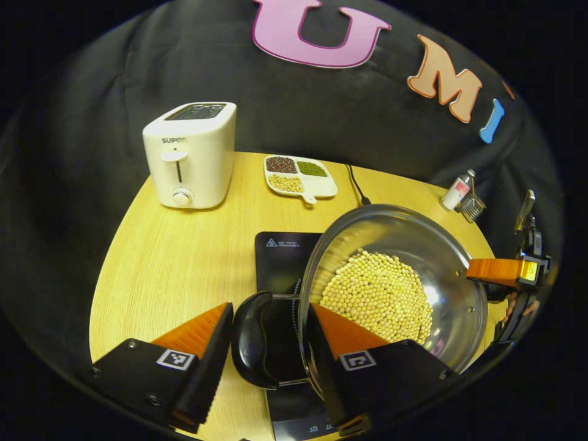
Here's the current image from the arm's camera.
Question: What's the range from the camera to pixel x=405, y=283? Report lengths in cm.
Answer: about 21.3 centimetres

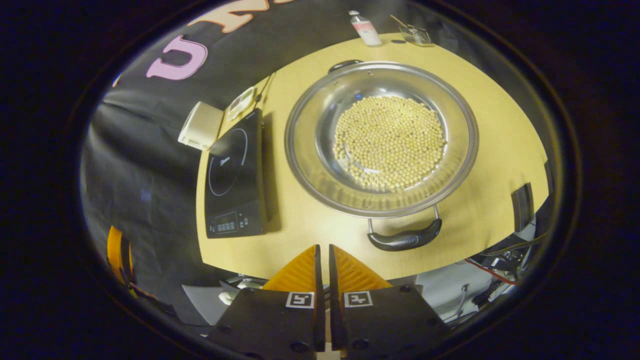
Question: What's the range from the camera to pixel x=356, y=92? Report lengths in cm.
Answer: about 26.4 centimetres

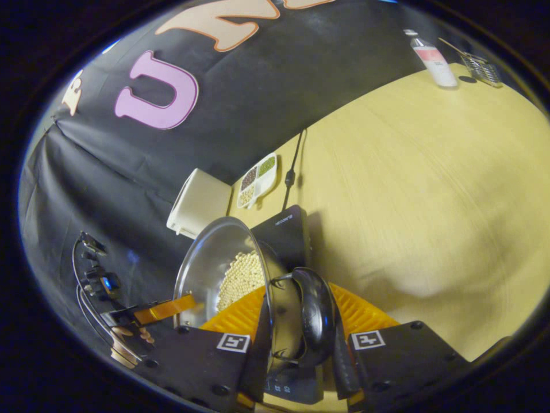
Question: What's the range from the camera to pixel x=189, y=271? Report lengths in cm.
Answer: about 29.5 centimetres

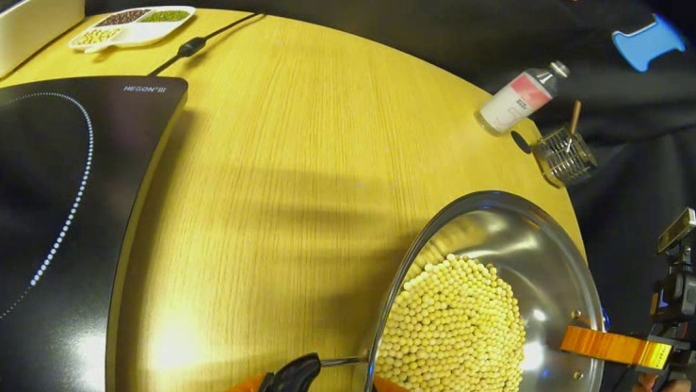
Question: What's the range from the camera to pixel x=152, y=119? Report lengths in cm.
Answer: about 16.3 centimetres

